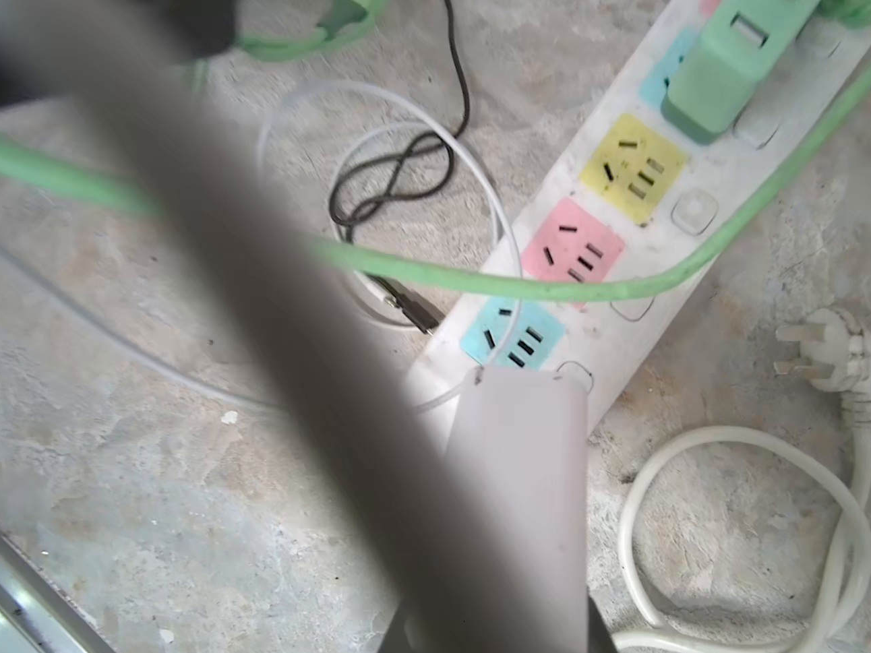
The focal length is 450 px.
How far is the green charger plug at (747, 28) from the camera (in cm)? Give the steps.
True size ≈ 2.5 cm
Opposite edges: (716, 10), (784, 50)
Size in pixels = √((784 - 716)² + (50 - 10)²) = 79 px
Depth = focal length × true size / size in pixels = 450 × 2.5 / 79 = 14.2 cm
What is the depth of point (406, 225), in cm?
23.4
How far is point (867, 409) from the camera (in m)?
0.191
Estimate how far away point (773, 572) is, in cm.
20.7
